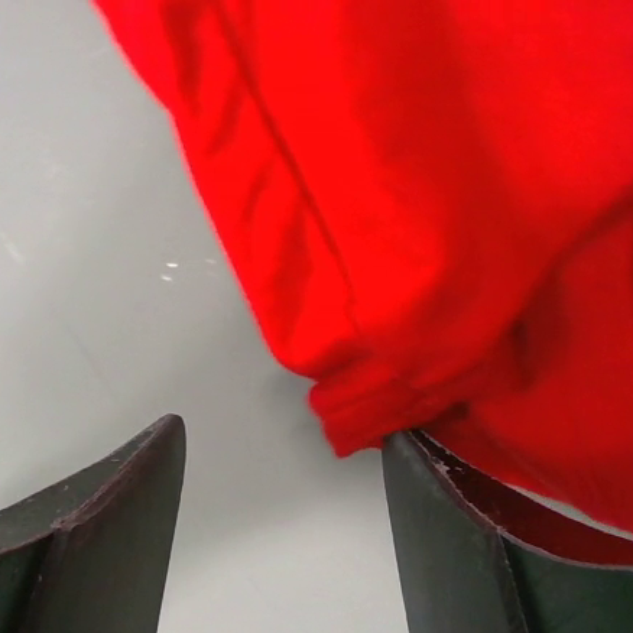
What's the left-right separation from the fingertips to the red cloth at x=484, y=208?
Answer: 3.9 centimetres right
How far in the gripper's pointing direction does the red cloth at x=484, y=208 lie beyond the fingertips?
Answer: 0.8 centimetres
